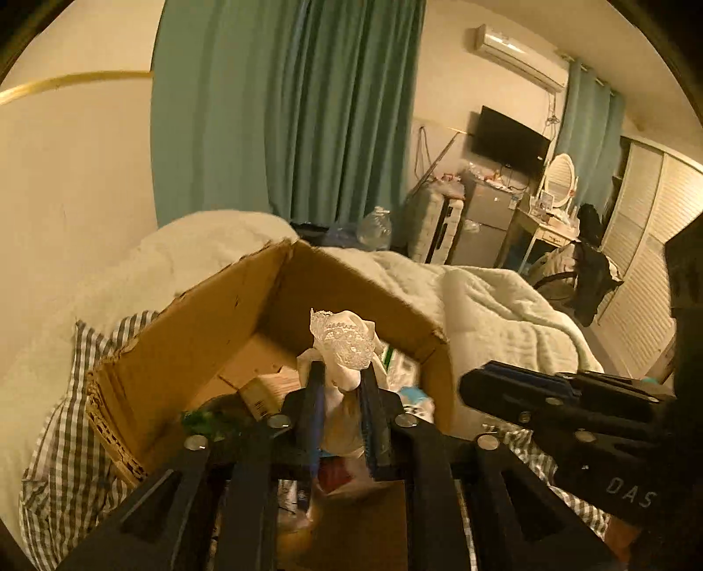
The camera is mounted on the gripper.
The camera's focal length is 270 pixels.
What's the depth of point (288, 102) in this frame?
Around 5.0 feet.

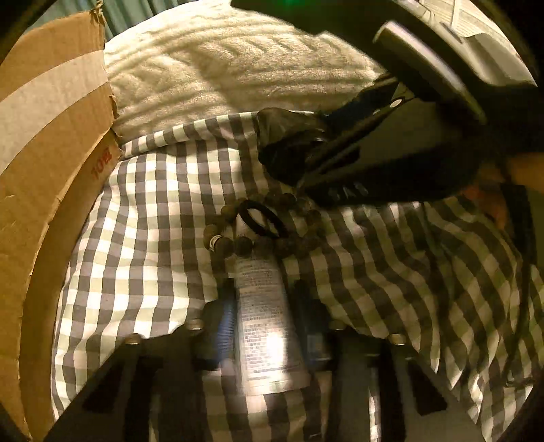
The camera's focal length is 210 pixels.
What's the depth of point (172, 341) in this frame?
Around 0.2 feet.

